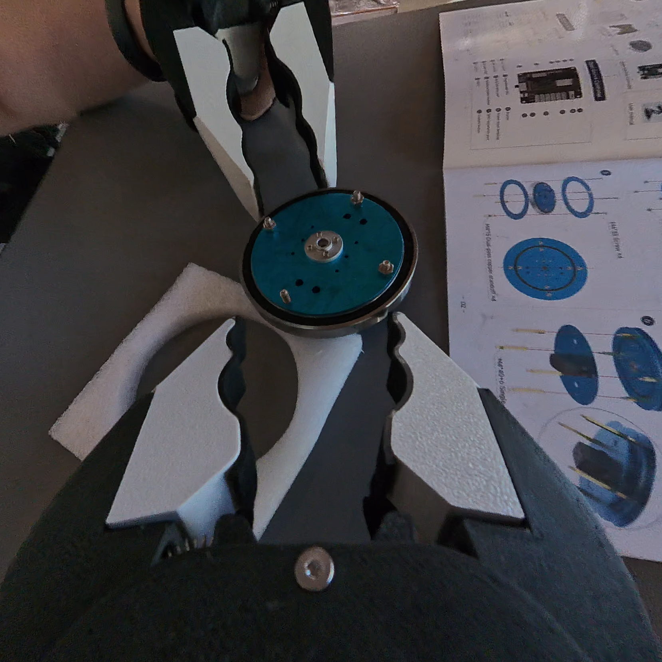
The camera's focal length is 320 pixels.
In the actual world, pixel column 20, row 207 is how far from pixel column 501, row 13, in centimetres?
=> I get 202.9cm.
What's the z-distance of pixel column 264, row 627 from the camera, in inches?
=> I'd estimate 1.7in.
